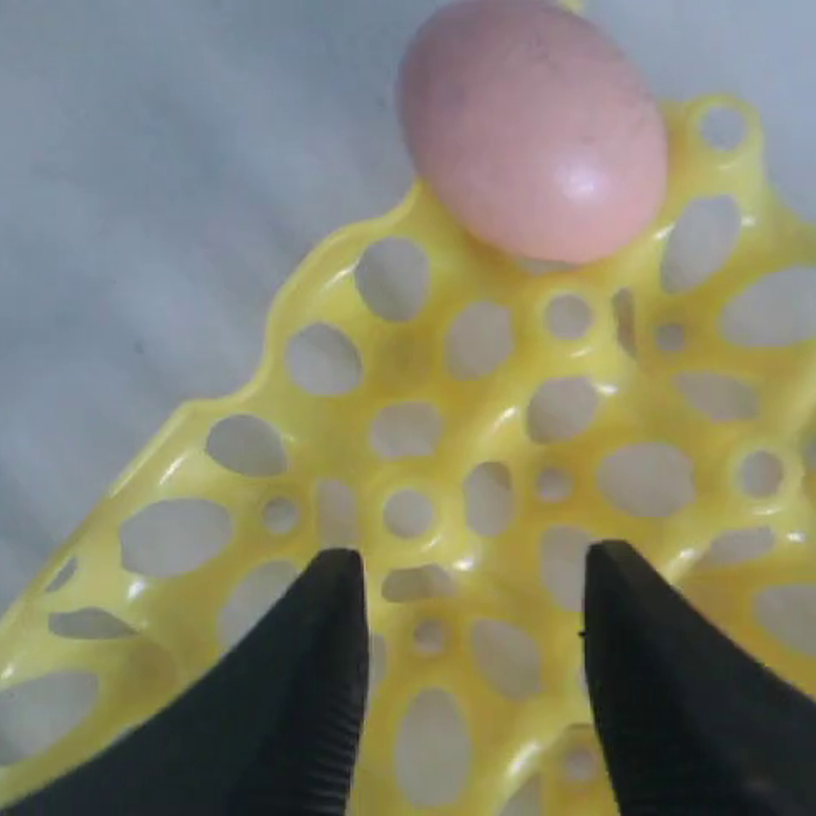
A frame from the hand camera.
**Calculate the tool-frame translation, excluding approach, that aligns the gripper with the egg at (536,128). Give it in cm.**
right: 1.2 / up: 6.2

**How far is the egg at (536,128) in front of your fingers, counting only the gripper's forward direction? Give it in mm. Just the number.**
56

